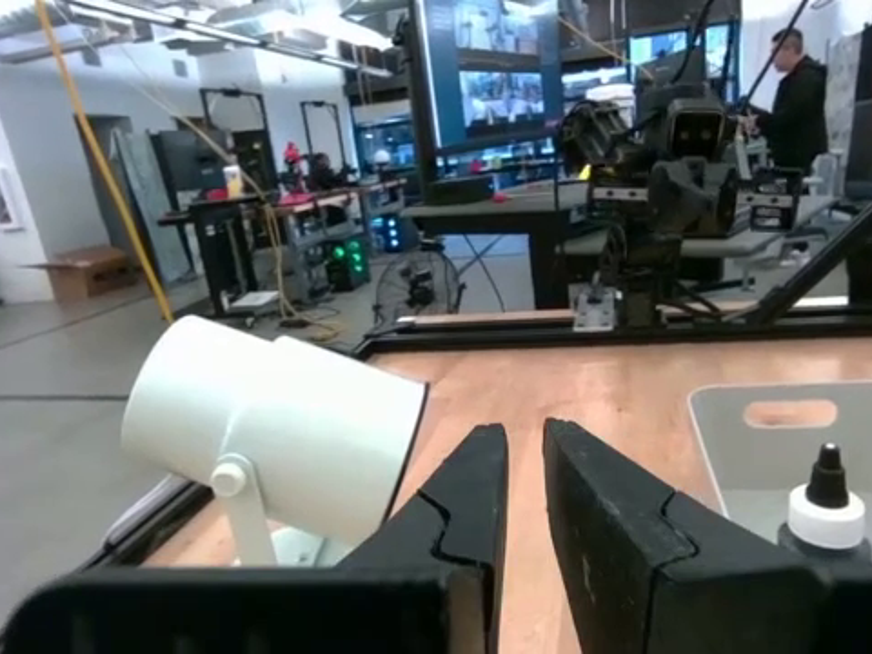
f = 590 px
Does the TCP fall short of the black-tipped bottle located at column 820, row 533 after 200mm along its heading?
no
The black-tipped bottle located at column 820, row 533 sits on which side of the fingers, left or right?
I'm going with right.
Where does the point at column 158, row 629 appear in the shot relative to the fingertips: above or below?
The point at column 158, row 629 appears below the fingertips in the shot.
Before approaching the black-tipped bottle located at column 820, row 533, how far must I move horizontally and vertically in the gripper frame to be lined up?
It's 145mm right and 113mm down.
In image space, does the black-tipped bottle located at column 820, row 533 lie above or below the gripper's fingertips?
In the camera image, the black-tipped bottle located at column 820, row 533 is below the gripper's fingertips.
